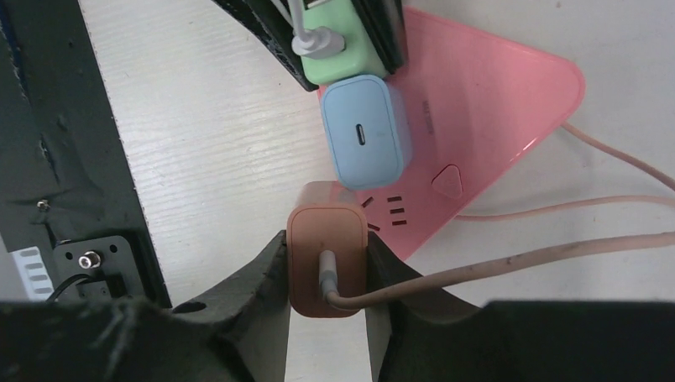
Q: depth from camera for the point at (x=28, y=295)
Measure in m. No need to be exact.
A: 0.28
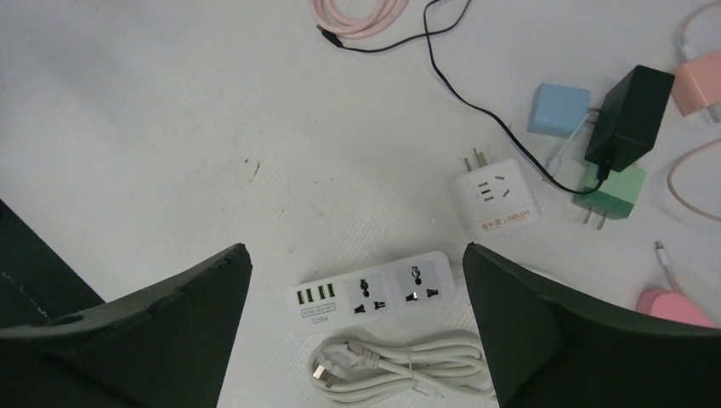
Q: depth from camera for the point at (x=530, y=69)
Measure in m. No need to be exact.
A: 0.36
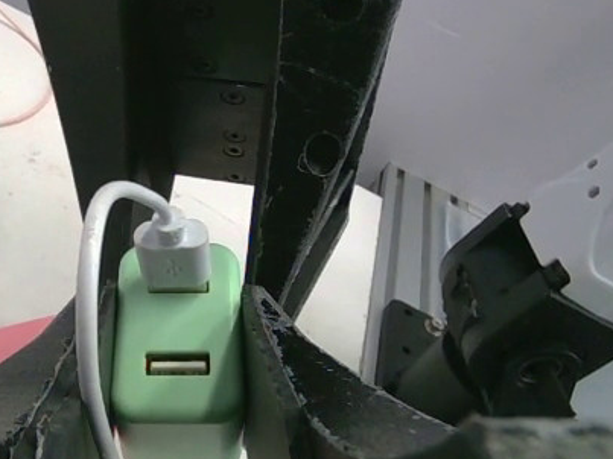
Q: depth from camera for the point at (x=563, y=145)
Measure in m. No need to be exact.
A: 0.66
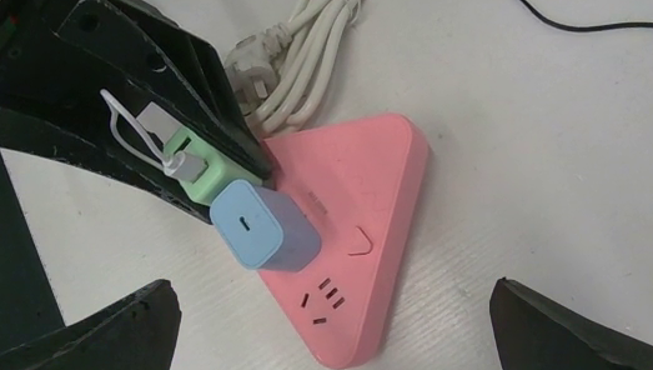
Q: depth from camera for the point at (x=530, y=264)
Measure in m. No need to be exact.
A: 0.28
